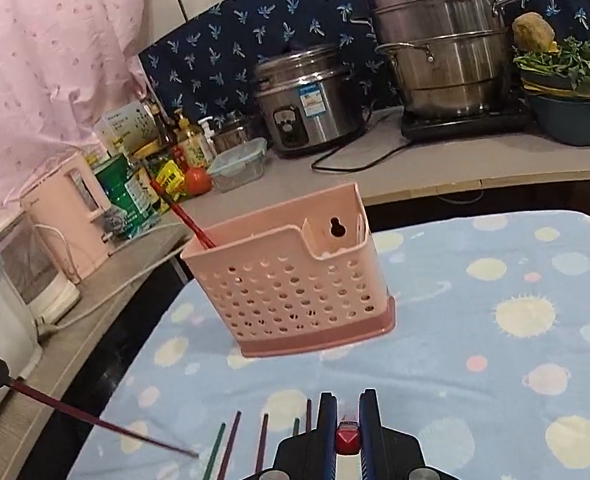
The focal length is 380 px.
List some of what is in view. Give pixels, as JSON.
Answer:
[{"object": "dark red chopstick", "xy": [94, 420]}]

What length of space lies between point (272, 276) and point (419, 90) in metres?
0.563

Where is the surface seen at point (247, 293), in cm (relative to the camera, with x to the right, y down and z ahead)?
(-4.8, 5.3, 38.4)

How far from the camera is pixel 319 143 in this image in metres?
0.905

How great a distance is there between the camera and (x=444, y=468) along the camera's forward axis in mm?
226

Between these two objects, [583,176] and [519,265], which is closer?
[519,265]

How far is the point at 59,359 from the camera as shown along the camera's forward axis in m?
0.496

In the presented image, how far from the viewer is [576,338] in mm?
268

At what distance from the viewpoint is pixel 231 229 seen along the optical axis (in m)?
0.421

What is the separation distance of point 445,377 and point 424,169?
428 mm

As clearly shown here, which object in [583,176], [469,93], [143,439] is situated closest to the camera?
[143,439]

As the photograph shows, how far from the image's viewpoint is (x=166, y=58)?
1185mm

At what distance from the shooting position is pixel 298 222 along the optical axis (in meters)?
0.400

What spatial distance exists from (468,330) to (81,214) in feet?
2.568

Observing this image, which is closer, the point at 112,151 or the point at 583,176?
the point at 583,176

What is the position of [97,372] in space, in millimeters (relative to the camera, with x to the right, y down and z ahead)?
(-395, 234, 646)

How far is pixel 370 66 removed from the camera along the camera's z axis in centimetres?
105.6

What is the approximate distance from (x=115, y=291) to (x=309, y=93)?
23.31 inches
